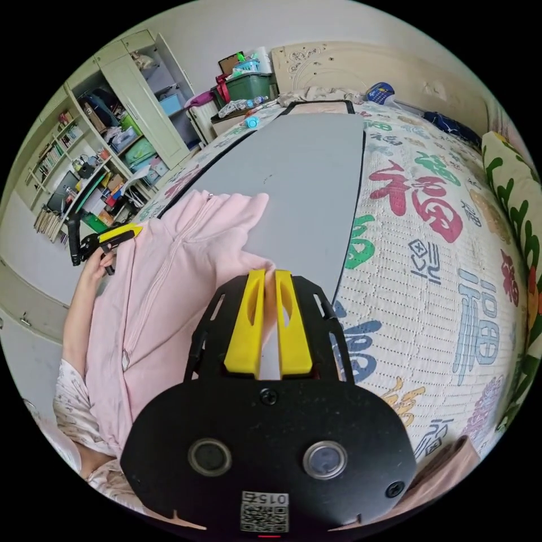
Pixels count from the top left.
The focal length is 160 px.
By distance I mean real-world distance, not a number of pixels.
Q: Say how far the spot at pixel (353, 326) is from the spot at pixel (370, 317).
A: ~2.8 cm
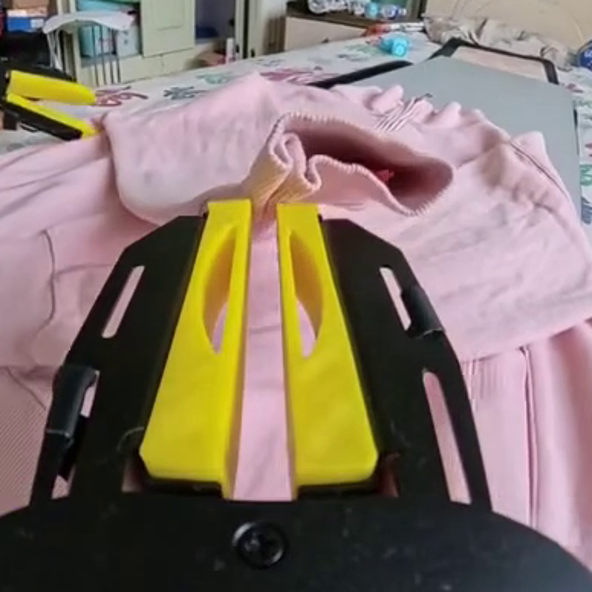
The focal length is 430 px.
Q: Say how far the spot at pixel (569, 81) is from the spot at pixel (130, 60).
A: ~273.6 cm
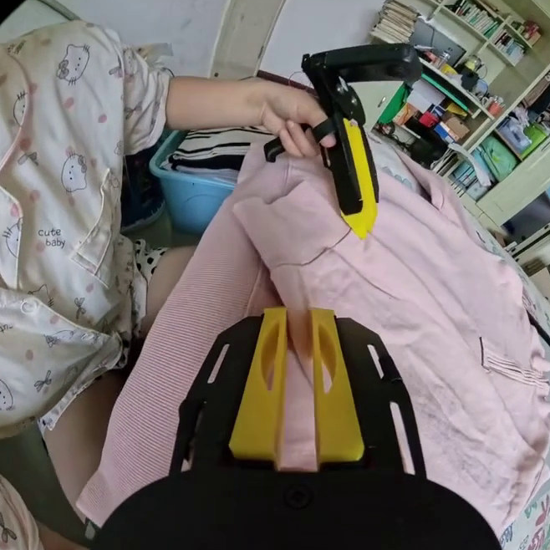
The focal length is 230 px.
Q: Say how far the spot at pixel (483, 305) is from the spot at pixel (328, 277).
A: ~36.6 cm
